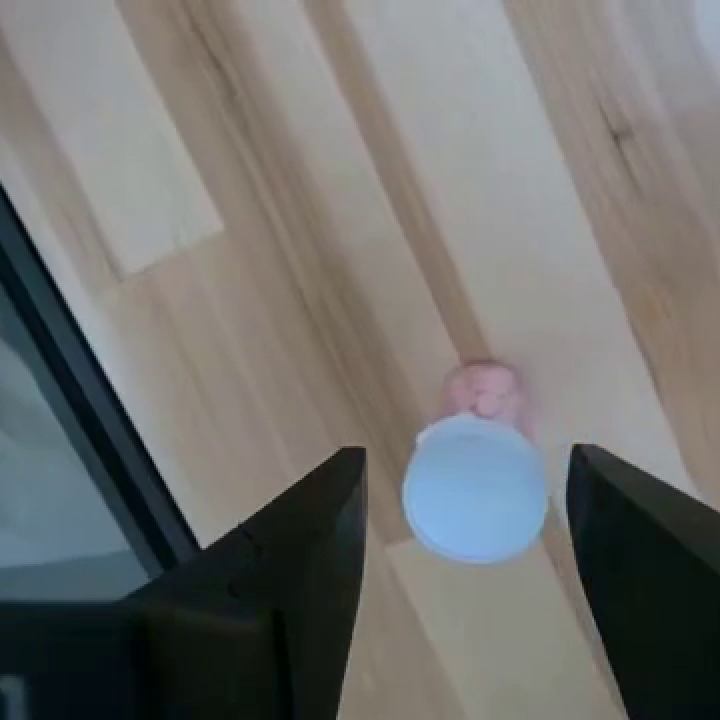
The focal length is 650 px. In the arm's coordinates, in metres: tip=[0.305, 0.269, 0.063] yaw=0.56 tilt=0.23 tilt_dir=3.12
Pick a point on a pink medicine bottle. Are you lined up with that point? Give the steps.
Pink medicine bottle: at (475, 493)
Spot straight below the gripper: (471, 470)
Offset right in the image ≈ 0.001 m
Offset up in the image ≈ -0.004 m
Image right, in the arm's axes = (cos(yaw), sin(yaw)) = (cos(0.56), sin(0.56)) = (0.847, 0.531)
Image up, in the arm's axes = (-sin(yaw), cos(yaw)) = (-0.531, 0.847)
Move = offset right × image right + offset up × image up = 0.001 × (0.847, 0.531) + (-0.004) × (-0.531, 0.847) = (0.003, -0.003) m
Goal = tip + move = (0.305, 0.269) + (0.003, -0.003) = (0.308, 0.266) m
Length of the move = √(0.003² + (-0.003)²) = 0.004 m
Lined up (within 0.02 m)? 0.004 < 0.02, so yes
